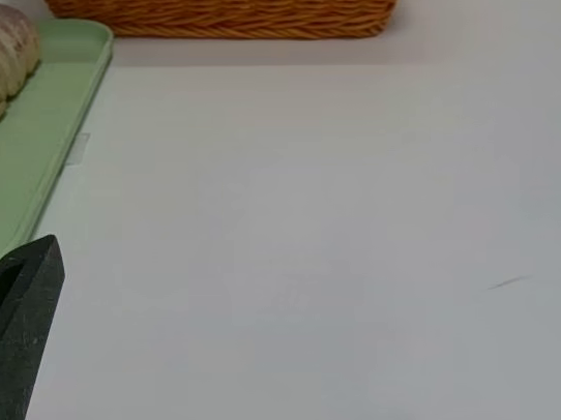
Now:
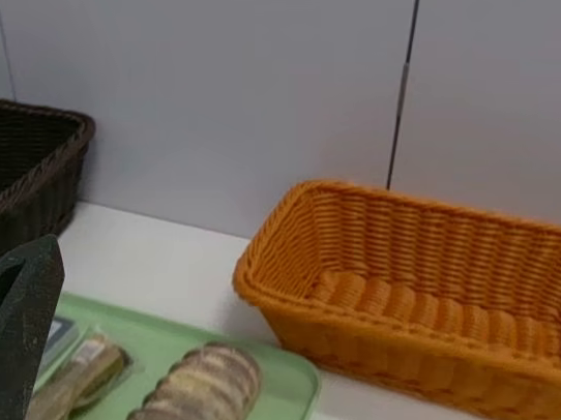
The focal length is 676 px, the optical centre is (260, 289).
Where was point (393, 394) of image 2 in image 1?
[201, 42]
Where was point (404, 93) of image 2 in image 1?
out of view
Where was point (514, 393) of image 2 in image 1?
out of view
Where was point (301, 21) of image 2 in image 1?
out of view
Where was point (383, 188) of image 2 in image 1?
out of view
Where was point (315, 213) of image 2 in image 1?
out of view
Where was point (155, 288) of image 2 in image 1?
out of view
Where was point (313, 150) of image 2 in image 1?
out of view
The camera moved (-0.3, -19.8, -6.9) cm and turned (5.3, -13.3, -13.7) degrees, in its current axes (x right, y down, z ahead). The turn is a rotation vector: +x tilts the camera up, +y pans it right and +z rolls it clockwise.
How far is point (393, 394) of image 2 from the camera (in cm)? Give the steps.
Match in image 1: (201, 42)
Lens distortion: small
With the camera's turn undone = (201, 42) rotated by (-5.3, 13.3, 13.7) degrees = (409, 119)
Shift in y = 119 - 394 = -275 px
Pixels from centre = 119 - 289 = -170 px
Depth = (focal length × move down - pixels from centre × move ahead) / shift = (676 × (-19.8) - (-170) × (-6.9)) / (-275) = (-13384.8 - 1173) / (-275) = -14557.8 / (-275) = 52.9 cm
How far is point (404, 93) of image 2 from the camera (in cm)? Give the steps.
Match in image 1: out of view, so can't triangulate
Depth ≈ 55.4 cm
